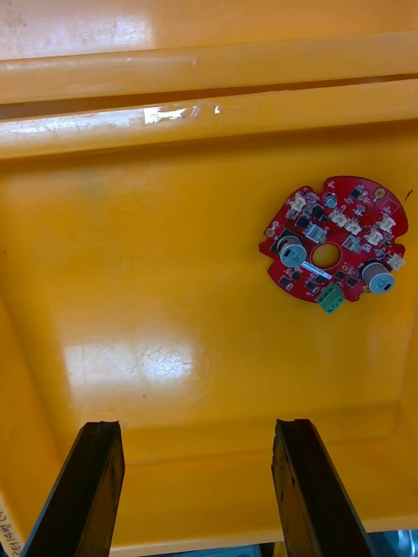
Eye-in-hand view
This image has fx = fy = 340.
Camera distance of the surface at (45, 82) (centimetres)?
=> About 13.4 cm.
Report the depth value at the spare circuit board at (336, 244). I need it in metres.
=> I'd estimate 0.223 m.
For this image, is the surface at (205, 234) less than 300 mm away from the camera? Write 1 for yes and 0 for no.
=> 1
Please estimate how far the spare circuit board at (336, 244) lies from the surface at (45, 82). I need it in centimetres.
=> ~18.4 cm
